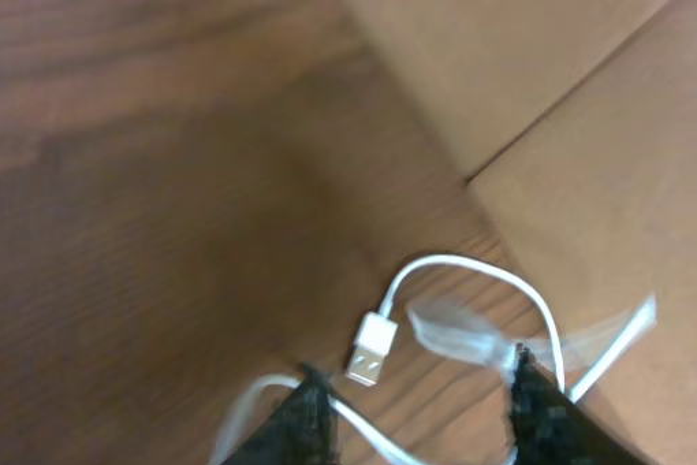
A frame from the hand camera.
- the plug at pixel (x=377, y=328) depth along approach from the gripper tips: 7.5 cm
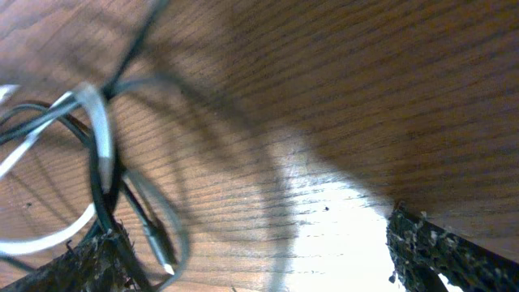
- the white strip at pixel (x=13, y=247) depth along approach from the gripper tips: 12.1 cm
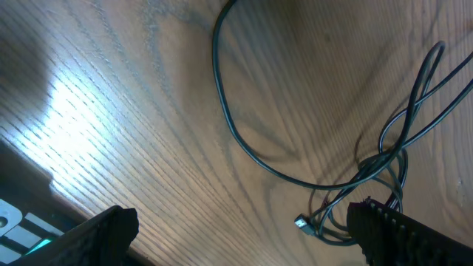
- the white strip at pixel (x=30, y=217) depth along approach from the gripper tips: 6.5 cm
